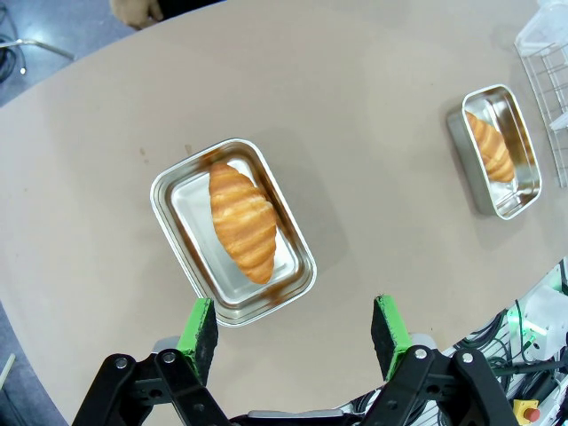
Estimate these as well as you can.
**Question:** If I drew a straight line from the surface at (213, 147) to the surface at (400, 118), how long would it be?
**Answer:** 25.0 cm

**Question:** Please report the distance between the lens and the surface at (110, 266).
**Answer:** 36.1 cm

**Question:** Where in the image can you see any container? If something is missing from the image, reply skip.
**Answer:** (182, 209)

